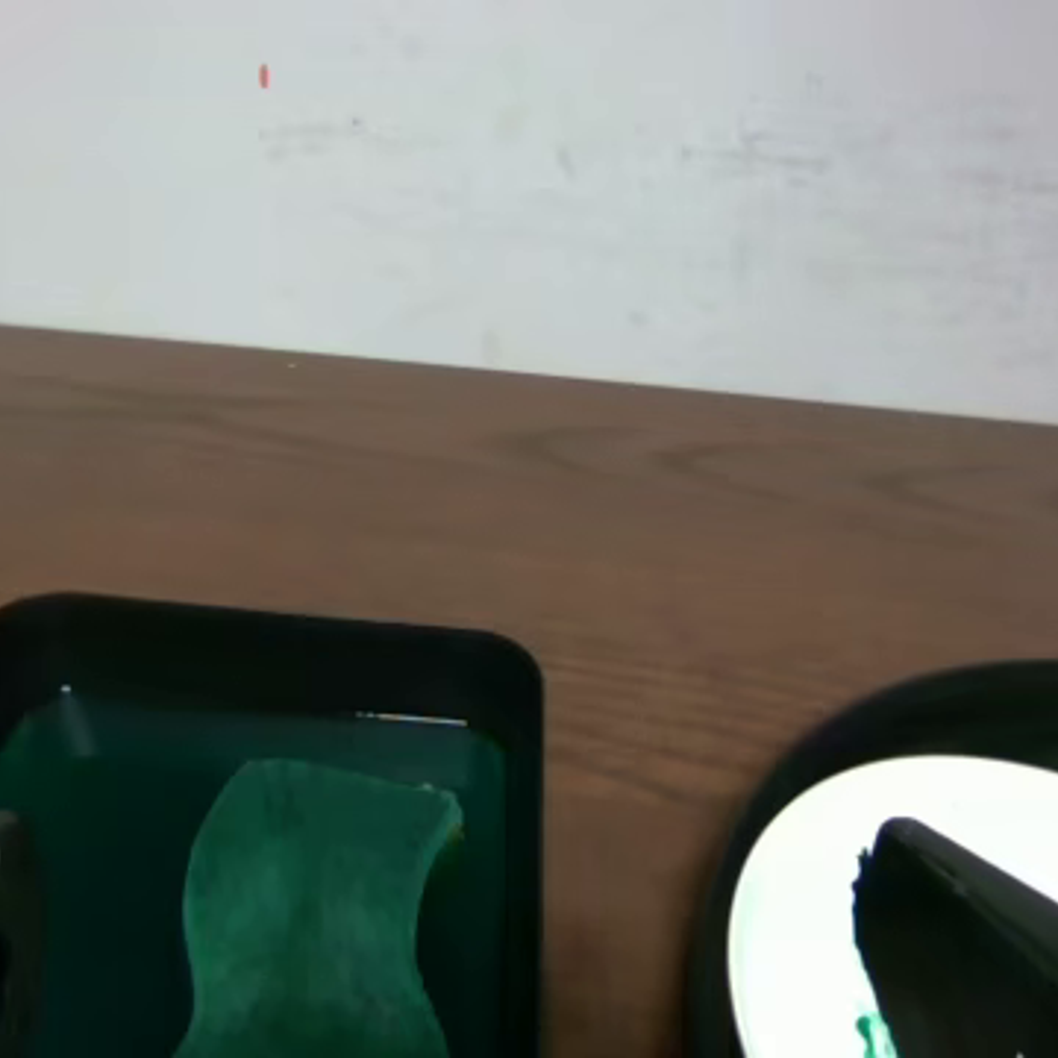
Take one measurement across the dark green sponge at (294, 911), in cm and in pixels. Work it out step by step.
Real size ~ 6.0 cm
Edge pixels: (183, 907), (415, 916)
Apparent size = sqrt((415 - 183)**2 + (916 - 907)**2) = 232 px
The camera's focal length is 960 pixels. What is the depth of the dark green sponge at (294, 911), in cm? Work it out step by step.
Depth = focal length * real size / apparent size = 960 * 6.0 / 232 = 24.8 cm
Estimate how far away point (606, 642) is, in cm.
38.9
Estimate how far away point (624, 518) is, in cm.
46.9
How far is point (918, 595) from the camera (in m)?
0.42
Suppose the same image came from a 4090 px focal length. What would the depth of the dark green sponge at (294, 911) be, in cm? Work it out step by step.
Depth = focal length * real size / apparent size = 4090 * 6.0 / 232 = 105.8 cm
